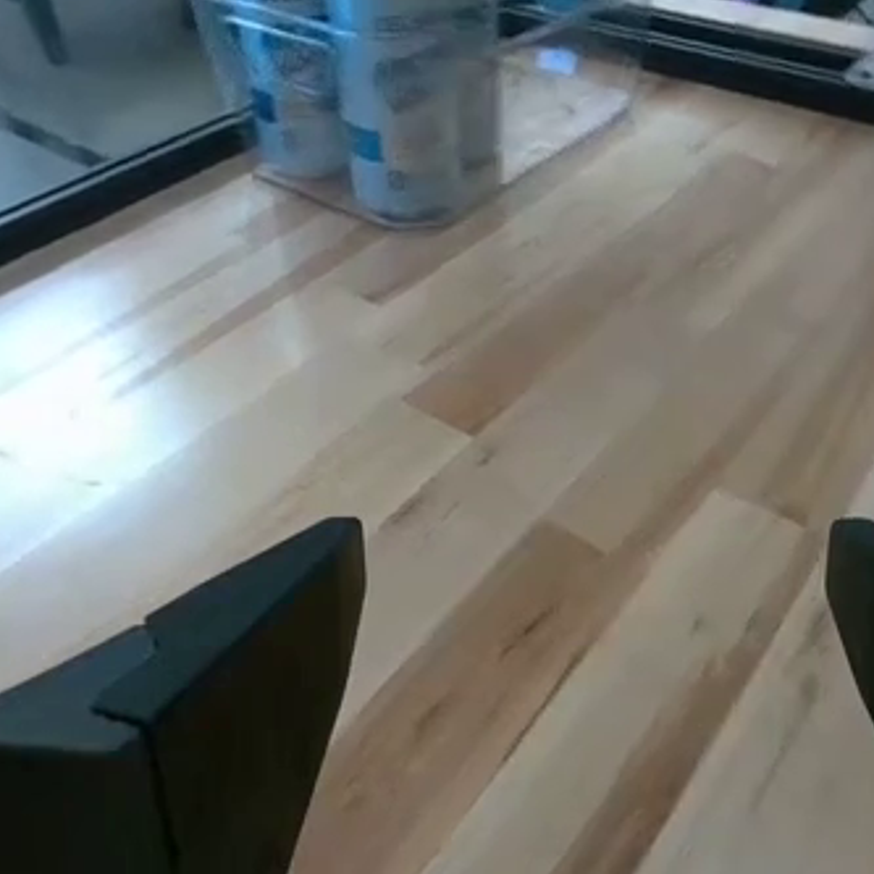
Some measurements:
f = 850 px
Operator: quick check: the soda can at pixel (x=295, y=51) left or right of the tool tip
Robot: left
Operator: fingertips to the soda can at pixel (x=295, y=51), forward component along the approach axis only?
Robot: approximately 15 in
